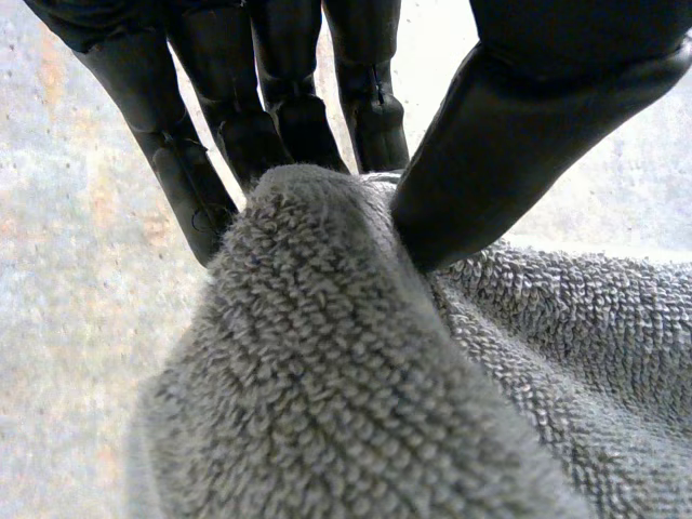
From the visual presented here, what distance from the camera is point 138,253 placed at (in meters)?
0.491

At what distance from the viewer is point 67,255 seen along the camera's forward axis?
461 mm

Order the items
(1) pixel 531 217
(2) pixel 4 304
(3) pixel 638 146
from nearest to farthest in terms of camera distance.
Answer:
(2) pixel 4 304, (1) pixel 531 217, (3) pixel 638 146

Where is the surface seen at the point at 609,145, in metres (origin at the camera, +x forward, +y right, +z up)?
(0.919, 0.572, 0.257)

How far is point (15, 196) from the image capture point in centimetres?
44.9

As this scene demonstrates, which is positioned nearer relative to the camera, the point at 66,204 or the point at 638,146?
the point at 66,204

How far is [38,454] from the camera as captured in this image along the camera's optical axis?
42.4 centimetres

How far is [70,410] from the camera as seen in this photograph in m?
0.441

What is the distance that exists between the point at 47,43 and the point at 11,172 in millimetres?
158

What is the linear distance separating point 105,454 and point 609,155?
104.6 centimetres

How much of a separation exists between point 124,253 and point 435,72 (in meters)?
0.573

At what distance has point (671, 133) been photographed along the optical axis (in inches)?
40.84

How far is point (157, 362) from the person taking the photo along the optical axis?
48.3 cm

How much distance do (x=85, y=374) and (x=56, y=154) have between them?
247 millimetres

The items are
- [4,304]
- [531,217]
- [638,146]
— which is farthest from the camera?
[638,146]

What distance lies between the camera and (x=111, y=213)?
0.485 m

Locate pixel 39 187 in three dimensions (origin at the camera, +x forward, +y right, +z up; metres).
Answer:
(0.459, -0.336, 0.083)

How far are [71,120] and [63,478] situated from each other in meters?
0.388

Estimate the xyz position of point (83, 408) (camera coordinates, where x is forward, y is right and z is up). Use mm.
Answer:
(446, -279, -154)

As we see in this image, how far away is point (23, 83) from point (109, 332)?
11.51 inches

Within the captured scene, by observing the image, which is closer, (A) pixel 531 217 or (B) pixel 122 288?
(B) pixel 122 288

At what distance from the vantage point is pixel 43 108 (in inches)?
18.56

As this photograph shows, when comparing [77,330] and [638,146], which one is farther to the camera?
[638,146]
